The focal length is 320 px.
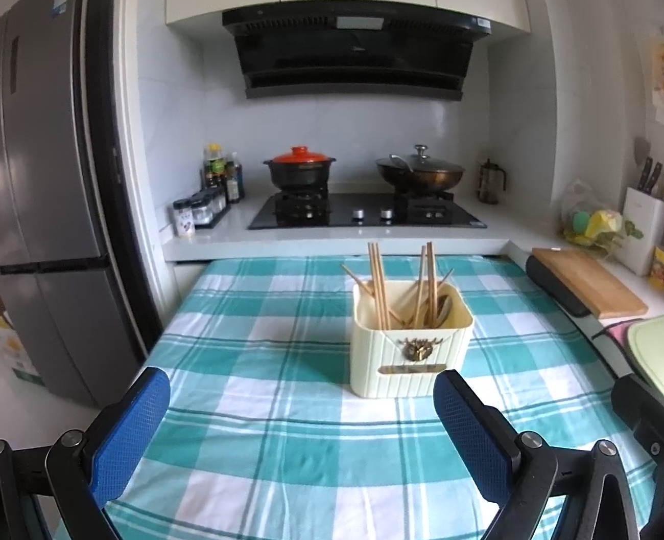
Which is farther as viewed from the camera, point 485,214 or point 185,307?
point 485,214

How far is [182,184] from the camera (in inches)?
37.90

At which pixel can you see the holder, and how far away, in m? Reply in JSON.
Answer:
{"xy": [410, 347], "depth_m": 0.381}

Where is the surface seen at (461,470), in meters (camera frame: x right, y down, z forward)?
(0.168, 0.243, 0.309)

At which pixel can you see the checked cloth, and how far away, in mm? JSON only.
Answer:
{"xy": [282, 454], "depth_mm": 341}

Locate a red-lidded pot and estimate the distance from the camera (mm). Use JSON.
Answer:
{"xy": [300, 171], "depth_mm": 992}

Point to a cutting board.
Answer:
(589, 283)

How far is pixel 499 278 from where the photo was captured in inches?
29.43

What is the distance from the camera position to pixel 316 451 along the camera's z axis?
349mm

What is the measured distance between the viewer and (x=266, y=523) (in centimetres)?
25.4

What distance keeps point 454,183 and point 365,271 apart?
525mm

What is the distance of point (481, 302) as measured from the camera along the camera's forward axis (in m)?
0.653

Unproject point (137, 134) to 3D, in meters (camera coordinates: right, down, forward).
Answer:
(-0.497, -0.363, 0.656)

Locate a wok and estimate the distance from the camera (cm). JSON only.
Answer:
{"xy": [420, 173], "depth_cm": 94.1}

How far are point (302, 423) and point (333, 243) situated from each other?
1.770ft

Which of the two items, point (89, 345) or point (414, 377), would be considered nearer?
point (414, 377)

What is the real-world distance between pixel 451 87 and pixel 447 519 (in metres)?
1.374

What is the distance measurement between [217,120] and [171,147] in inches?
16.18

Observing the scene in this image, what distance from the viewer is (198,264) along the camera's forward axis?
872mm

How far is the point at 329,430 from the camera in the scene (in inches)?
14.92

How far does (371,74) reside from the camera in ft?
3.485

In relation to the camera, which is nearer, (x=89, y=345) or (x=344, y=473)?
(x=344, y=473)

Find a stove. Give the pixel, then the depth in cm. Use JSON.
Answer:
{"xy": [366, 211], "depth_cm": 104.9}
